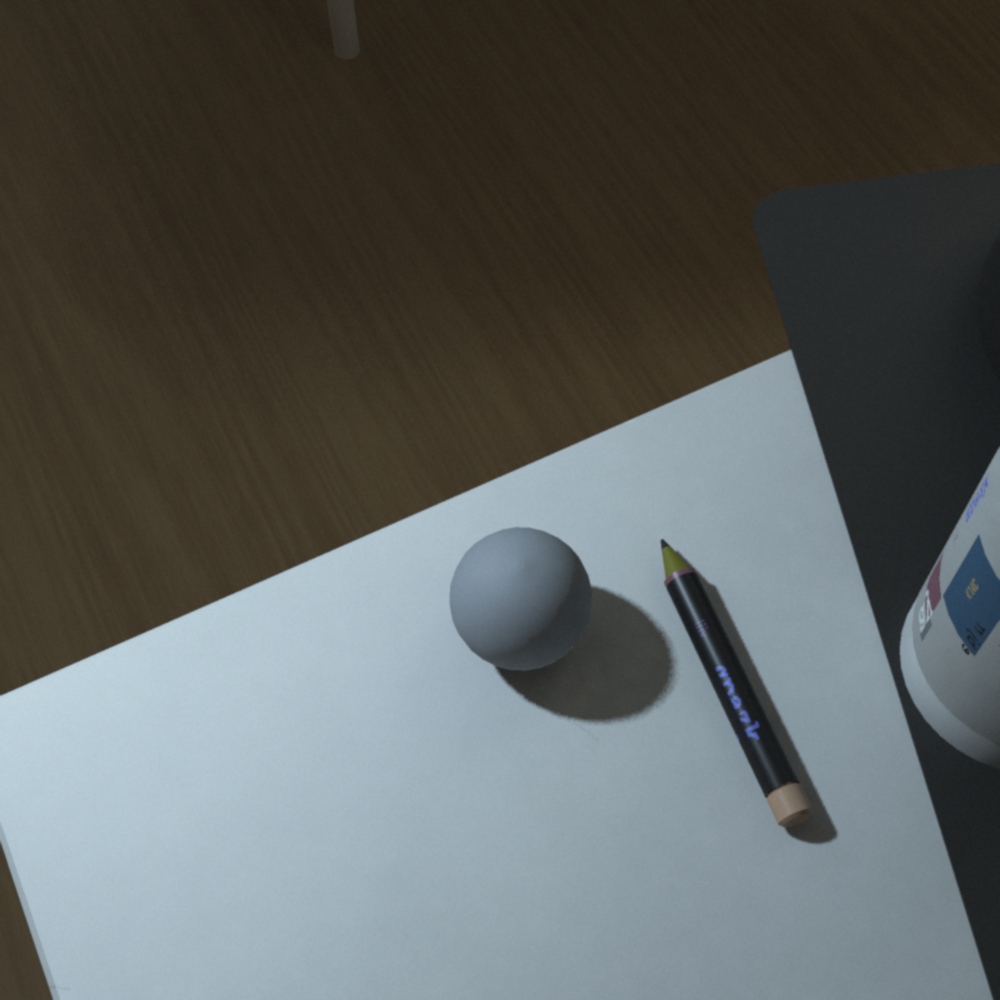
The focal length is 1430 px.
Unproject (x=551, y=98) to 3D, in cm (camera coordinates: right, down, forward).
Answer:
(5.6, -43.6, 155.0)

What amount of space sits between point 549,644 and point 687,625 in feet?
0.154

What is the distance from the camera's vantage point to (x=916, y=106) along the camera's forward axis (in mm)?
1538

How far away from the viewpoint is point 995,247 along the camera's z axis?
45.3 centimetres

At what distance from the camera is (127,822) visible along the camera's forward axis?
1.274 ft

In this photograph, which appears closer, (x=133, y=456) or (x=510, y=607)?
(x=510, y=607)

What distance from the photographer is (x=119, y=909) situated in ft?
1.236

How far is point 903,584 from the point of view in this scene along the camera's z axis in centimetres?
42.0

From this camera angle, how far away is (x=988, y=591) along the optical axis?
0.339 m

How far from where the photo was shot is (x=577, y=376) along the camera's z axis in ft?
4.486

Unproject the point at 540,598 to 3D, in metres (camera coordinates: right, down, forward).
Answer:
(0.011, 0.026, 0.379)

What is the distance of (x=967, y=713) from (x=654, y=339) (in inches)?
40.66

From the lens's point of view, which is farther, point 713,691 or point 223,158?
point 223,158

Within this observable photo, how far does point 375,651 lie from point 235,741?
1.84 inches

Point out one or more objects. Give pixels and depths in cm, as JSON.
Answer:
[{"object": "ball", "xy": [520, 598], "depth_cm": 37.9}]

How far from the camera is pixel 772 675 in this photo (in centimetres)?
40.8

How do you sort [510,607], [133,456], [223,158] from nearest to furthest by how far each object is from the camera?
1. [510,607]
2. [133,456]
3. [223,158]
